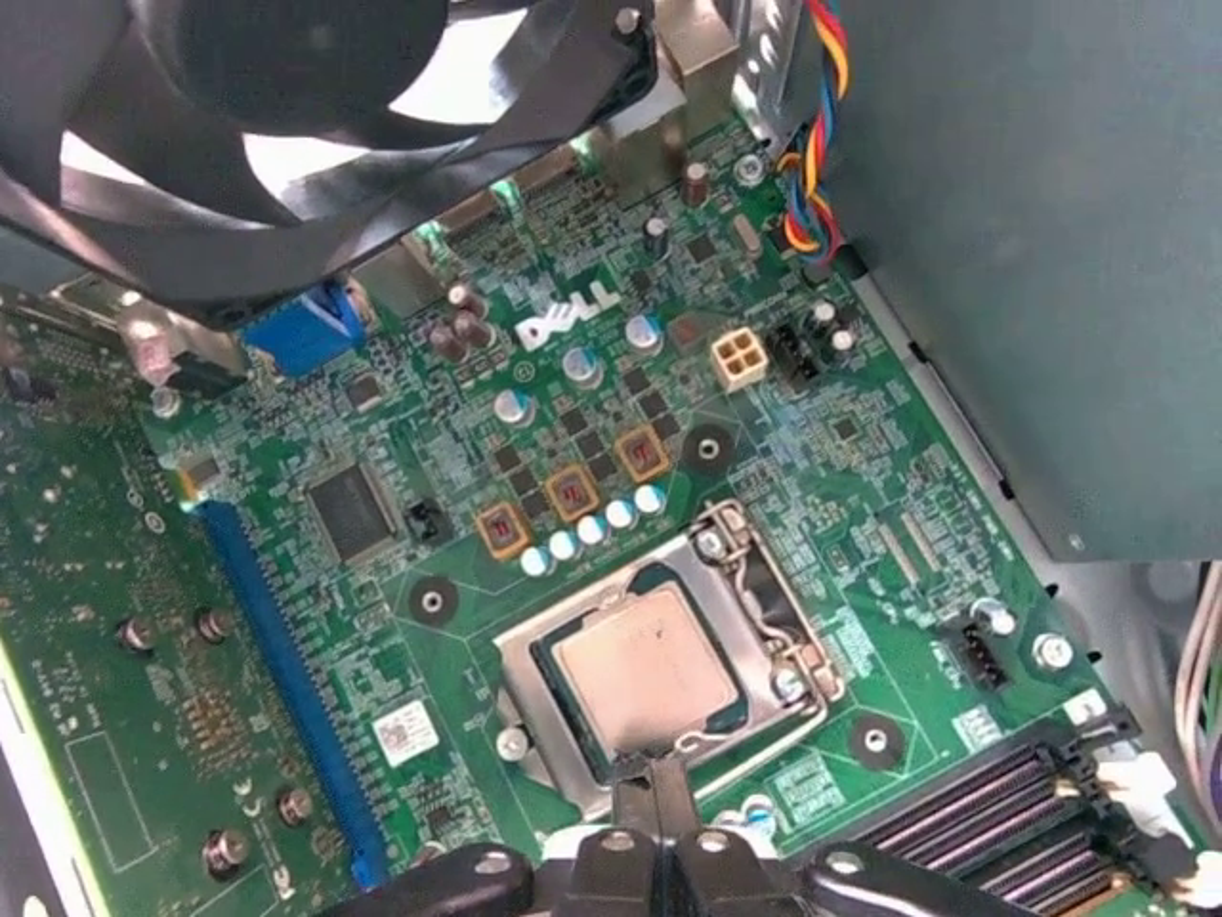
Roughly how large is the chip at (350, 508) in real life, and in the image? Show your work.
Actual size ≈ 2.1 cm
Opposite edges: (334, 476), (371, 551)
Size in pixels = √((371 - 334)² + (551 - 476)²) = 84 px
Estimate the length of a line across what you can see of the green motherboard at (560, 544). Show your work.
Actual size ≈ 18.4 cm
Opposite edges: (29, 699), (947, 433)
Size in pixels = √((947 - 29)² + (699 - 433)²) = 956 px
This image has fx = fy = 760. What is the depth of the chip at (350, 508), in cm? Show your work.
Depth = focal length × actual size / size in pixels = 760 × 2.1 / 84 = 19.0 cm
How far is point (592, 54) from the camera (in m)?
0.126
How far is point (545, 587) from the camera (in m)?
0.179
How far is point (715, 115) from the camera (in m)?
0.186
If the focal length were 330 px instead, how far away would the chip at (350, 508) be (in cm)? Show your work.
Depth = focal length × actual size / size in pixels = 330 × 2.1 / 84 = 8.2 cm
